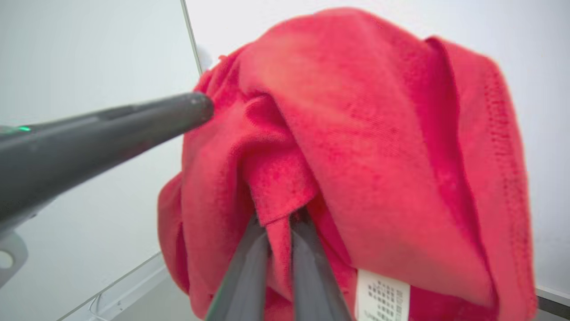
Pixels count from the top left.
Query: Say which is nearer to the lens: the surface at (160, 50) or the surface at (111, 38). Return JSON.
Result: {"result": "surface at (111, 38)"}
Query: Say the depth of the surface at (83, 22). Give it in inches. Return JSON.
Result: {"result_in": 18.4}
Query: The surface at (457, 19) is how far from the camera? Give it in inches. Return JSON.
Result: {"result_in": 15.3}
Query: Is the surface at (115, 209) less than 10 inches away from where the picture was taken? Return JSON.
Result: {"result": false}
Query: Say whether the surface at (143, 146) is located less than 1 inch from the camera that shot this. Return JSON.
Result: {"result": false}
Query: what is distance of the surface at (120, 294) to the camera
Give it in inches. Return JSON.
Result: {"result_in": 23.1}
